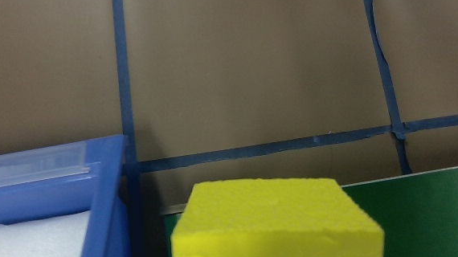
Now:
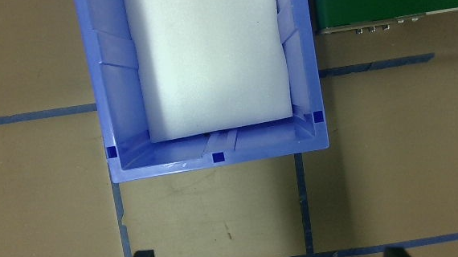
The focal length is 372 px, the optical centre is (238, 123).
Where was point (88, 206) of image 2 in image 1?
out of view
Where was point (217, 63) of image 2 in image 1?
out of view
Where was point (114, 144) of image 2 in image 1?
out of view
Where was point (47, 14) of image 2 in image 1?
out of view
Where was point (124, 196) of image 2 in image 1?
out of view
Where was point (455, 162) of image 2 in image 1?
out of view
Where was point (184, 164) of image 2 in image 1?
out of view
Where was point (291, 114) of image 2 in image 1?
out of view
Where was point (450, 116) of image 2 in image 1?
out of view
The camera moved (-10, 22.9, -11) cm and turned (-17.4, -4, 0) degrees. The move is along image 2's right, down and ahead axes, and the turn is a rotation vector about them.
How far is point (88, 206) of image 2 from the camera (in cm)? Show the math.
Same point in image 1: out of view, so can't triangulate
Estimated depth ≈ 51.7 cm
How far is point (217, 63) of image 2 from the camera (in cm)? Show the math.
Same point in image 1: out of view, so can't triangulate
Estimated depth ≈ 45.4 cm
